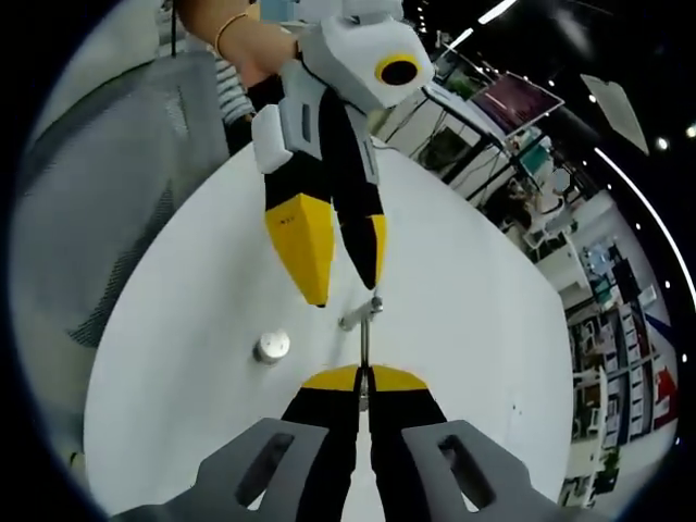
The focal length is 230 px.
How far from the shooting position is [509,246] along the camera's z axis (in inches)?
22.49

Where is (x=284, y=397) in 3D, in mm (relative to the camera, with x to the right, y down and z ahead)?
(-66, 116, 169)

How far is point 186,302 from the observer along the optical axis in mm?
162

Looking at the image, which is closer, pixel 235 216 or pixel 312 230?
pixel 312 230

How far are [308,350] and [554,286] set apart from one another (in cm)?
353.6

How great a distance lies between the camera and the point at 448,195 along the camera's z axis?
501 mm

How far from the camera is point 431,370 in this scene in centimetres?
25.3

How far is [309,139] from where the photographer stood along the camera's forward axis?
95 mm

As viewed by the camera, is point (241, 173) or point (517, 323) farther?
point (517, 323)

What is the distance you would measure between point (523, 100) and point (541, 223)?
1.81m

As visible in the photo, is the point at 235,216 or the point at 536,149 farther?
the point at 536,149

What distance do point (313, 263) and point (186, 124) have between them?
255 millimetres

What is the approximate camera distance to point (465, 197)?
6.181ft

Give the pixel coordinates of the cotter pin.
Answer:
(364, 346)

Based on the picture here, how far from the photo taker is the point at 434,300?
311 millimetres

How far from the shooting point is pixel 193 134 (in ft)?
0.61

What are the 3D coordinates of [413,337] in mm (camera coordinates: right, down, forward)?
(65, 88, 264)

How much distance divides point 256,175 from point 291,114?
8.38 inches
